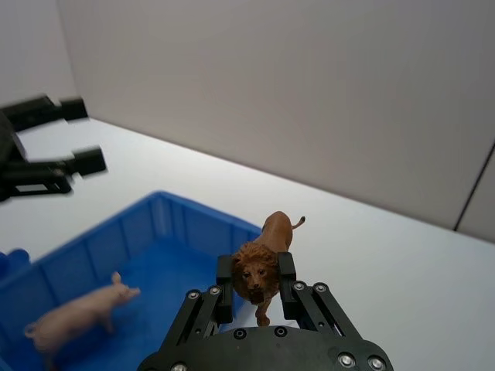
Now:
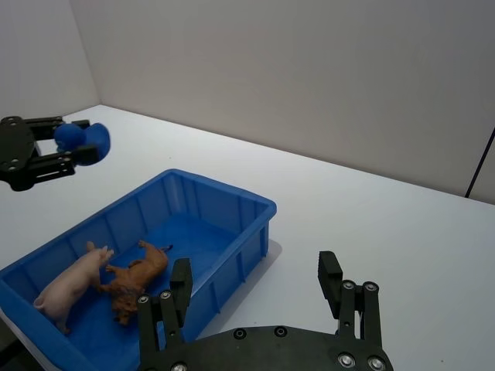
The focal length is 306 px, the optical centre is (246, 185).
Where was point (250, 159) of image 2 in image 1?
[240, 184]
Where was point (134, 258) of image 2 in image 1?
hidden
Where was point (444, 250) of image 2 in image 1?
[438, 286]
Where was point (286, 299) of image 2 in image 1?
hidden
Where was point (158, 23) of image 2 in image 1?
[150, 42]
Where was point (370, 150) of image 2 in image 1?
[360, 180]
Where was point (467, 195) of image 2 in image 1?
[455, 229]
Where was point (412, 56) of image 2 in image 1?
[406, 91]
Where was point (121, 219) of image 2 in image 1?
[102, 246]
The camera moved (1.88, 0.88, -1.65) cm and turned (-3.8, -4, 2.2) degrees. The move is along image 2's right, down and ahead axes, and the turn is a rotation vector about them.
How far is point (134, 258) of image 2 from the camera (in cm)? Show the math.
In image 1: hidden, so can't triangulate
Estimated depth ≈ 38.5 cm
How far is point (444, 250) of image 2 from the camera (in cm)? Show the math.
In image 1: (438, 286)
Lens distortion: small
Corrected for the turn = (438, 286) rotated by (3.8, 4, -2.2) degrees = (469, 260)
Disparity in x = 469 - 444 = 25 px
Pixels from centre = 469 - 246 = 223 px
Depth = (focal length · move right - pixels from centre · move ahead) / disparity = (306 · 1.88 - 223 · (-1.65)) / 25 = (575.28 - (-367.95)) / 25 = 943.23 / 25 = 37.7 cm
